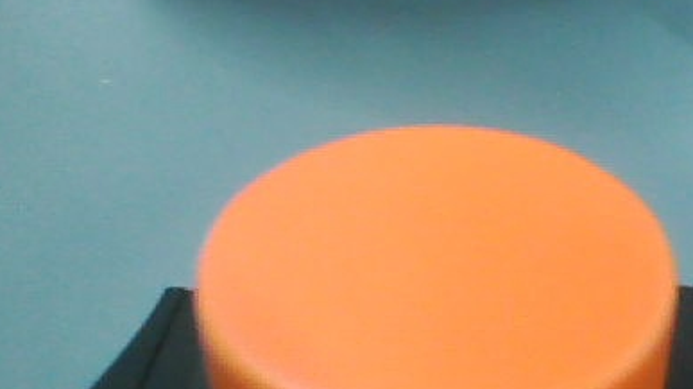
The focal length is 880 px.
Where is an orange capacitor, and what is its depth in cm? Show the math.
Pixel: (436, 303)
Edges: (205, 349), (668, 349)
Span in pixels = 668 − 205 = 463 px
True span ≈ 4.6 cm
Distance from the camera = focal length × true span / span in pixels = 880 × 4.6 / 463 = 8.7 cm
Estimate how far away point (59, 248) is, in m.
1.28
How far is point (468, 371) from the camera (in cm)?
7.6
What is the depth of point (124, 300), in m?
1.22
